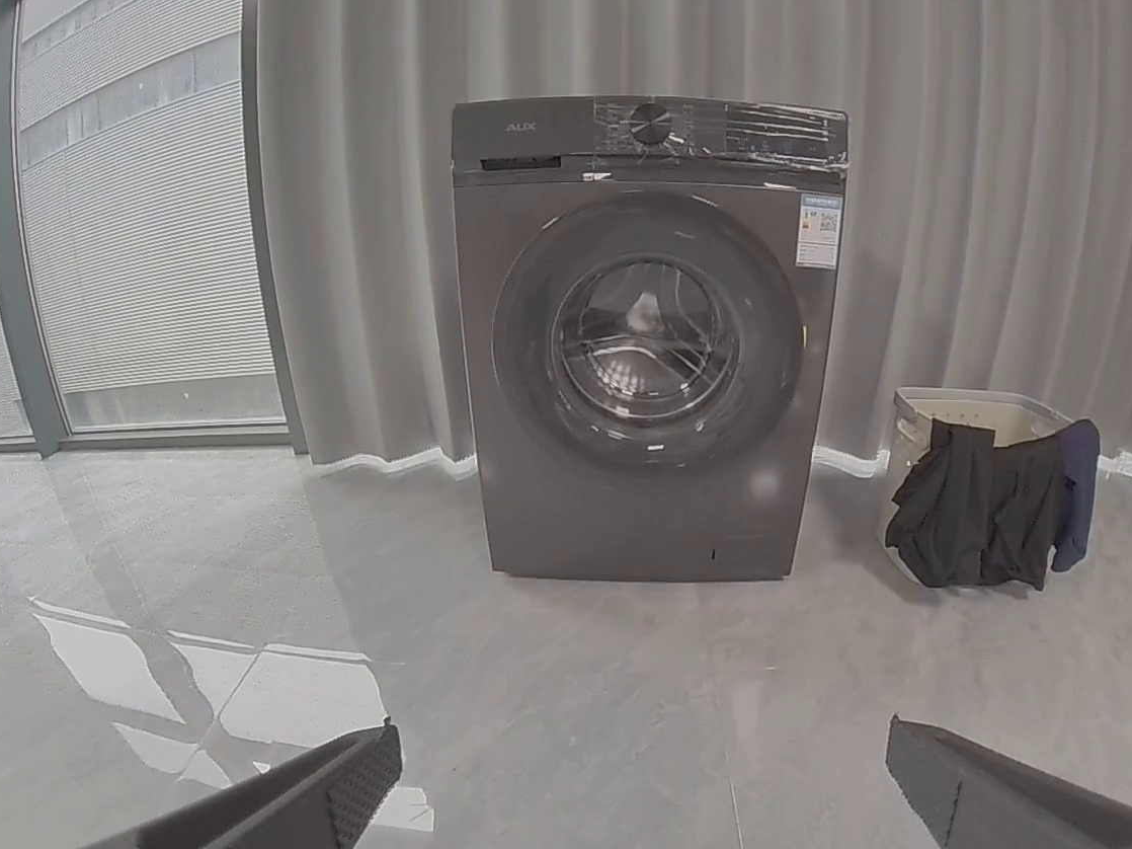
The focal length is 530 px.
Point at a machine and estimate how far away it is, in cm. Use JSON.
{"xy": [644, 243], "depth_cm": 74.2}
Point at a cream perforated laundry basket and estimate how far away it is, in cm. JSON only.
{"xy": [1015, 416], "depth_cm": 105.7}
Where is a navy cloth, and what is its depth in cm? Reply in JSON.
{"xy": [1082, 438], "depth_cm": 82.2}
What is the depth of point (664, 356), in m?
0.83
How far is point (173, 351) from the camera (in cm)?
148.1
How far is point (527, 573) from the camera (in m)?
1.01
